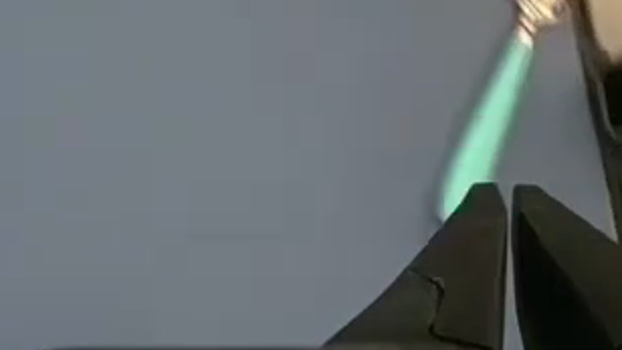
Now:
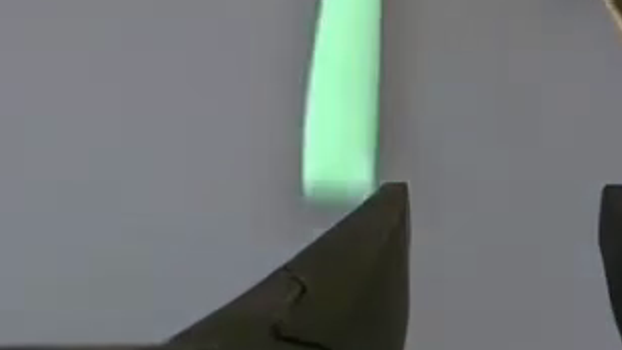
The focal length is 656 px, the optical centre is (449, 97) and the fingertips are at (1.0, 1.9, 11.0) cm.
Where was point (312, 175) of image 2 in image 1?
[444, 212]
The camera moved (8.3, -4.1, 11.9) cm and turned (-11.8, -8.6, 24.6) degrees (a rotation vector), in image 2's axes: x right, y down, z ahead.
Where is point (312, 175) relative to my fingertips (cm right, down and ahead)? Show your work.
Match in image 1: (444, 212)
Lens distortion: small
Without the rotation = (444, 212) rotated by (11.8, 8.6, -24.6) degrees = (560, 51)
Shift in x = 560 - 312 = 248 px
Pixels from centre = 560 - 449 = 111 px
Depth = (focal length × move right - pixels from centre × move ahead) / shift = (656 × 8.3 - 111 × 11.9) / 248 = (5444.8 - 1320.9) / 248 = 4123.9 / 248 = 16.6 cm
Right of the camera = (x - centre x) × depth / focal length = (312 - 449) × 16.6 / 656 = -3.5 cm
Down from the camera = (y - centre y) × depth / focal length = (175 - 97) × 16.6 / 656 = 2.0 cm
Offset = (right, down, depth) - fingertips = (-3.5, 2.0, 16.6) - (1.0, 1.9, 11.0) = (-4.5, 0.1, 5.6) cm
If I closed now, would that point be between the fingertips? no
